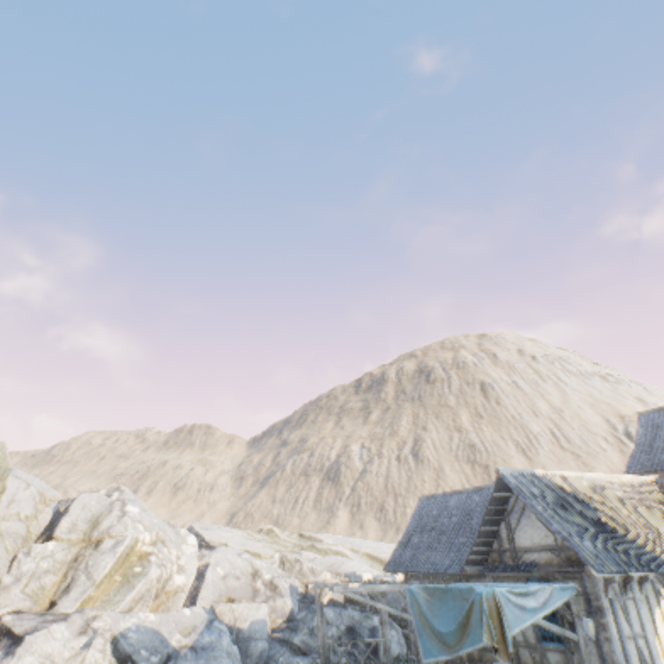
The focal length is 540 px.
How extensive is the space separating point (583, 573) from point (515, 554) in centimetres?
250

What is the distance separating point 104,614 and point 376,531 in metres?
59.9

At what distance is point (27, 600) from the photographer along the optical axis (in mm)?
20139

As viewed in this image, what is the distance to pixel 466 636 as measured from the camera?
15.4m

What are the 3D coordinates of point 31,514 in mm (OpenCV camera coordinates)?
(-14637, 8784, 24676)

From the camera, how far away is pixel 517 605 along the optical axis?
15423 mm

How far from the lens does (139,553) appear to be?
24.2 metres

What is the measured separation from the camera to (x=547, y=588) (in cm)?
1622

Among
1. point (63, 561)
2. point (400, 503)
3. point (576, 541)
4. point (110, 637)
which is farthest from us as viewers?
point (400, 503)

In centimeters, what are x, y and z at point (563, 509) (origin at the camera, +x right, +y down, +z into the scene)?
(684, 539, 1844)

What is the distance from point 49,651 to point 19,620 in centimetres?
200

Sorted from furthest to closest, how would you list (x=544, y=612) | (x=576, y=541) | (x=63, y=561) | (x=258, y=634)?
1. (x=258, y=634)
2. (x=63, y=561)
3. (x=576, y=541)
4. (x=544, y=612)

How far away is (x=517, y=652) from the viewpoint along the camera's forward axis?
18466mm

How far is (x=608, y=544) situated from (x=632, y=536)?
175 centimetres

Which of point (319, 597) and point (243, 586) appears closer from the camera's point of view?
point (319, 597)

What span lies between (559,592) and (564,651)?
217 cm

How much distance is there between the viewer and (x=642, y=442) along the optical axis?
27.9 m

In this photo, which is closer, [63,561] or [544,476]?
[544,476]

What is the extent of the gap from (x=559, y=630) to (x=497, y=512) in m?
4.09

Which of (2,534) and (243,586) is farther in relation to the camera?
(243,586)

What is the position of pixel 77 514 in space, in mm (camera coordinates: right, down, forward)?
(-12222, 8605, 24554)

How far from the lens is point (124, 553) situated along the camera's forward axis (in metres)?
22.9

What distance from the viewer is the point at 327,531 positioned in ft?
255
